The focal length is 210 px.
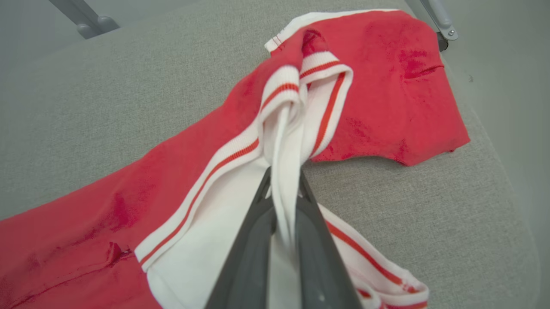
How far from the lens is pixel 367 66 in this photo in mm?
189

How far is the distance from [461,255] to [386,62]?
0.183 m

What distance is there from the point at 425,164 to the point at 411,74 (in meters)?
0.087

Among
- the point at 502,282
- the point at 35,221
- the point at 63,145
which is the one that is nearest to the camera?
the point at 502,282

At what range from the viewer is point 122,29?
30.1cm

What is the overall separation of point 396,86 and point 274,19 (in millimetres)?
176

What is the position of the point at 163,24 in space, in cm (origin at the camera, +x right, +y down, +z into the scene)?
(-15.9, -18.8, 30.0)

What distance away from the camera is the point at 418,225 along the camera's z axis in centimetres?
18.2

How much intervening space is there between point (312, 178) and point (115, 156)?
0.210m

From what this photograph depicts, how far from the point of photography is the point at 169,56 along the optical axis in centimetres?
26.8

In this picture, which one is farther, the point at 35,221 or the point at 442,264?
the point at 35,221

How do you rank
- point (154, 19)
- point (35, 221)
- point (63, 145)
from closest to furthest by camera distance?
point (35, 221), point (63, 145), point (154, 19)

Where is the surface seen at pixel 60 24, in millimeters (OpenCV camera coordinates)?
(-572, -351, 534)

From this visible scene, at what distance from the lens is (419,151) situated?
170 millimetres

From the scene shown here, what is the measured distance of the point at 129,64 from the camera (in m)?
0.273

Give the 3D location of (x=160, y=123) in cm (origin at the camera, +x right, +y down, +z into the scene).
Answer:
(-12.5, -3.4, 23.3)

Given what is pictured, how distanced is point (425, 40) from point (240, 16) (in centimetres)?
22.0

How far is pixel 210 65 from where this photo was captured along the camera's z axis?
0.828 ft

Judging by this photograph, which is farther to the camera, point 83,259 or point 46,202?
point 46,202

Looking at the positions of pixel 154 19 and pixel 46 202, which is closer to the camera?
pixel 46 202

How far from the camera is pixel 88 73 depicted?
0.279 meters

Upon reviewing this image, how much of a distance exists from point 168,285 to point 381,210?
17.2 centimetres

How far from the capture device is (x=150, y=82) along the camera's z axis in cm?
25.5
